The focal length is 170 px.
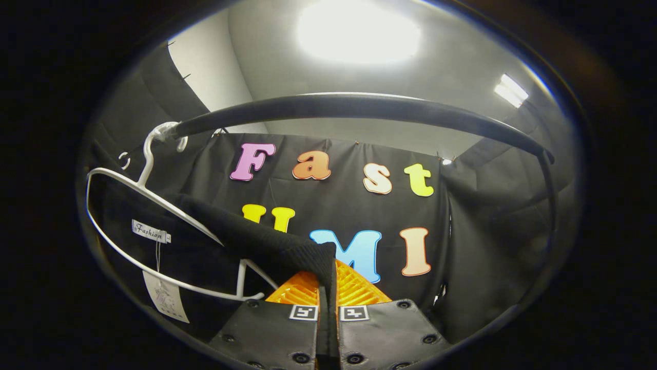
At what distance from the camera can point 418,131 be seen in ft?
7.32

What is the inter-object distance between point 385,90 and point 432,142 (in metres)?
1.41

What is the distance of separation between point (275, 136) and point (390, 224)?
3.381 ft

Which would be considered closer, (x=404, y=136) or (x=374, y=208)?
(x=374, y=208)

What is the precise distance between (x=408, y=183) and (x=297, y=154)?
2.442 ft

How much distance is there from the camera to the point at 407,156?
108.9 cm

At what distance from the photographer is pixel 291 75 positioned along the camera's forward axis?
1.56 m

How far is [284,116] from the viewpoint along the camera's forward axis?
90mm

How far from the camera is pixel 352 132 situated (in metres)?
2.54

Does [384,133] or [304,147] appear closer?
[304,147]

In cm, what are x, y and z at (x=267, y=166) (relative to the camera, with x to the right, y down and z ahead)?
(-39.0, -15.5, 97.0)

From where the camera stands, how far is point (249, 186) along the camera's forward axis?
874 millimetres

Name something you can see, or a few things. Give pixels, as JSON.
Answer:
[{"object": "garment", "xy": [206, 247]}, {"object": "hanger", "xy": [159, 197]}]

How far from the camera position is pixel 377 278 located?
1.990 ft

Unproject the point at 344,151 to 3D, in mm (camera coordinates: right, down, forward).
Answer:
(100, -291, 1100)

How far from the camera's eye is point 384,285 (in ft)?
1.92

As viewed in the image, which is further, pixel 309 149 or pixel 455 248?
pixel 309 149

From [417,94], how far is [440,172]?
1404 millimetres
